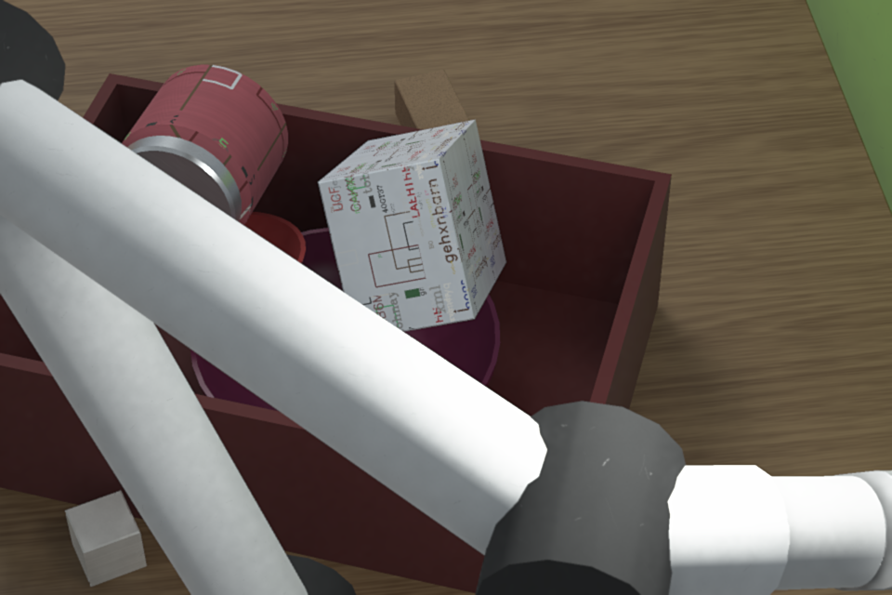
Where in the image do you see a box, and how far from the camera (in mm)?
(415,226), 1134 mm

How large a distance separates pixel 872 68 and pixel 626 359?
0.536 m

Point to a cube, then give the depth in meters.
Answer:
(106, 538), 1.176 meters

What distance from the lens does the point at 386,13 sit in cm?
157.2

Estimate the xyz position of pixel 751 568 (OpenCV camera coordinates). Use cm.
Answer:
(10.9, 9.7, 71.6)

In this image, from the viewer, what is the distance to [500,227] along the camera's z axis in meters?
1.328

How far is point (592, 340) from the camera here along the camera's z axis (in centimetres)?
132.7

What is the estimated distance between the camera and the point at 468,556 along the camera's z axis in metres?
1.166

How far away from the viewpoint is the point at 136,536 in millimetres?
1181

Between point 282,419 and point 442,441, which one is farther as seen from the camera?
point 282,419

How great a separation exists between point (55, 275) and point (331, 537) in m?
0.388

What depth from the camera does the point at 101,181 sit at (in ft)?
2.513

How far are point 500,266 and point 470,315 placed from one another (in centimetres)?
12.8

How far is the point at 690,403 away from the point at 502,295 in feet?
0.500

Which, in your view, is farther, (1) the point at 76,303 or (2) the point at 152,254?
(1) the point at 76,303

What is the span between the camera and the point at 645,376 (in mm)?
1309

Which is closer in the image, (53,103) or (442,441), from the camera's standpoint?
(442,441)

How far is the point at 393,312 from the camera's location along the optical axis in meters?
1.147

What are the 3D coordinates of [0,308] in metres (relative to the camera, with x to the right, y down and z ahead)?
(-0.269, 0.006, 1.213)
